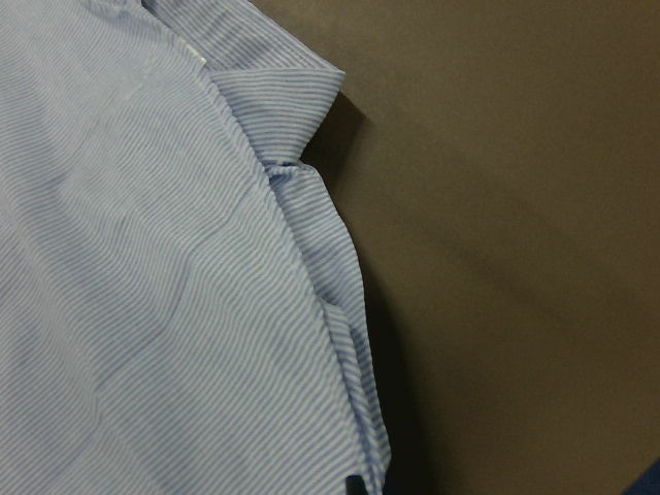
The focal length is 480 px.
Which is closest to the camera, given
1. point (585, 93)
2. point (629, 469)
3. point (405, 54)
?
point (629, 469)

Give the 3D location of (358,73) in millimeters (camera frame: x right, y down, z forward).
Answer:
(13, -81, 225)

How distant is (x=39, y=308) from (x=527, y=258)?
0.238 metres

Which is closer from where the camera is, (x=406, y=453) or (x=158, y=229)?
(x=406, y=453)

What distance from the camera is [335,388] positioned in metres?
0.171

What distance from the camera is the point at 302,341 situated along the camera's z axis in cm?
18.2

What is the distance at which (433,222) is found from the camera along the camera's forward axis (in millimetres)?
207

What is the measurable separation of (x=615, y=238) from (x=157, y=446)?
21.1cm

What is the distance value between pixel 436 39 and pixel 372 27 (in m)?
0.031

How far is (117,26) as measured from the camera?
25.4cm

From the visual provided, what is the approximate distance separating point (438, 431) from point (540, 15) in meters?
0.182

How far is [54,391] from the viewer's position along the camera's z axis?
237mm

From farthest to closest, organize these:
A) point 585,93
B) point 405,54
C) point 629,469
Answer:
point 405,54 → point 585,93 → point 629,469

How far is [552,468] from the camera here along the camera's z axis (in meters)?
0.184

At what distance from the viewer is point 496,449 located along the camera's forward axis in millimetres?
189

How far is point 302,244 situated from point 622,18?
0.538 feet

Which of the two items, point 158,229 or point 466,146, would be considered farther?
point 158,229

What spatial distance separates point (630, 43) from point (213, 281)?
0.202 m

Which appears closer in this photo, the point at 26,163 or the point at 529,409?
the point at 529,409

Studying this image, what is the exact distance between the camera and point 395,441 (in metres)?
0.199

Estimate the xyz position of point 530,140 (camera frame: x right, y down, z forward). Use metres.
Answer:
(0.084, -0.044, 0.201)

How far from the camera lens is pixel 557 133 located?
198 millimetres

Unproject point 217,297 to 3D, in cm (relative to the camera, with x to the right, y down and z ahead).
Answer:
(-5.0, 2.3, 21.0)
